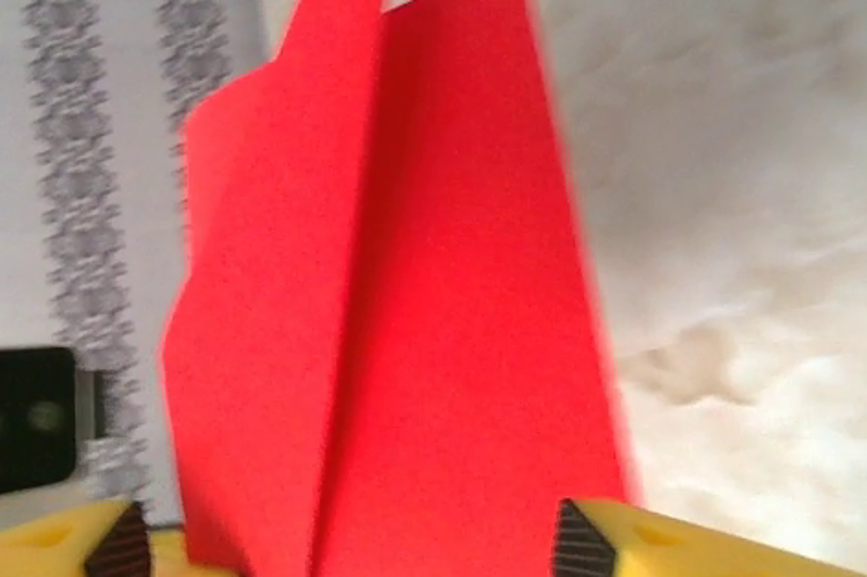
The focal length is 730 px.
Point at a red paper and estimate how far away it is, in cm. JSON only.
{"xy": [388, 386], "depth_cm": 13.8}
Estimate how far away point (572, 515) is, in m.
0.087
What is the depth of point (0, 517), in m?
0.195
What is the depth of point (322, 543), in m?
0.141
